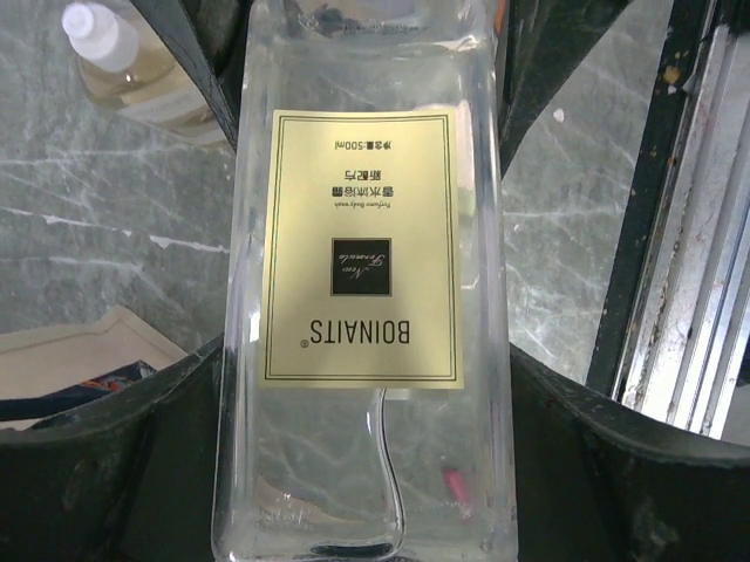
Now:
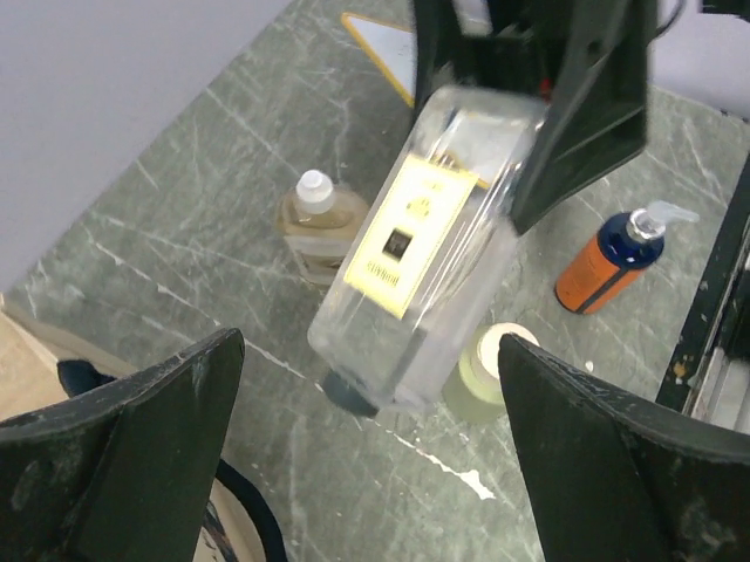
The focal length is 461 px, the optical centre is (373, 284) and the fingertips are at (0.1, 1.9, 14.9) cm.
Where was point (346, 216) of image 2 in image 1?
[166, 53]
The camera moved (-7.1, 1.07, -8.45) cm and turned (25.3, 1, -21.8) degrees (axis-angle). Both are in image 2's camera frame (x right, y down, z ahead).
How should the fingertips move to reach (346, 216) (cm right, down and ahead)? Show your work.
Same point in image 1: (166, 53)
Lens distortion: small
Corrected for the turn = (166, 53) rotated by (-25.3, -1, 21.8) degrees = (237, 217)
Parallax in x = 237 − 346 = -109 px
Pixels from centre = 237 − 373 = -136 px
Depth = (focal length × move right − pixels from centre × move ahead) / parallax = (461 × (-7.1) − (-136) × (-8.45)) / (-109) = (-3273.1 − 1149.2) / (-109) = -4422.3 / (-109) = 40.6 cm
Right of the camera = (x − centre x) × depth / focal length = (346 − 373) × 40.6 / 461 = -2.4 cm
Down from the camera = (y − centre y) × depth / focal length = (216 − 284) × 40.6 / 461 = -6.0 cm
Offset = (right, down, depth) − fingertips = (-2.4, -6.0, 40.6) − (0.1, 1.9, 14.9) = (-2.5, -7.9, 25.7) cm
Between the fingers? no
